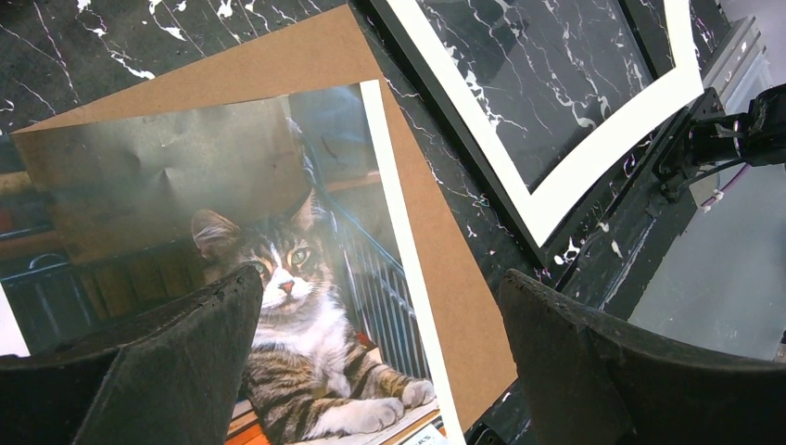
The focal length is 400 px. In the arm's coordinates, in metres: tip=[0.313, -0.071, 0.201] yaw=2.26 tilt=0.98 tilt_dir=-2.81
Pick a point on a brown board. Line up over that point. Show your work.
Brown board: pixel (446, 260)
Spot straight below the gripper: (272, 252)
Gap right in the image ≈ 0.163 m
Gap up in the image ≈ -0.011 m
Image right, in the arm's axes = (cos(yaw), sin(yaw)) = (cos(2.26), sin(2.26)) = (-0.636, 0.772)
Image up, in the arm's axes = (-sin(yaw), cos(yaw)) = (-0.772, -0.636)
Move = gap right * image right + gap up * image up = 0.163 * (-0.636, 0.772) + (-0.011) * (-0.772, -0.636) = (-0.095, 0.133) m
Target = tip + move = (0.313, -0.071) + (-0.095, 0.133) = (0.218, 0.062) m
Length of the move = sqrt((-0.095)^2 + 0.133^2) = 0.163 m
Lined up before moving (within 0.02 m)? 0.163 >= 0.02, so no
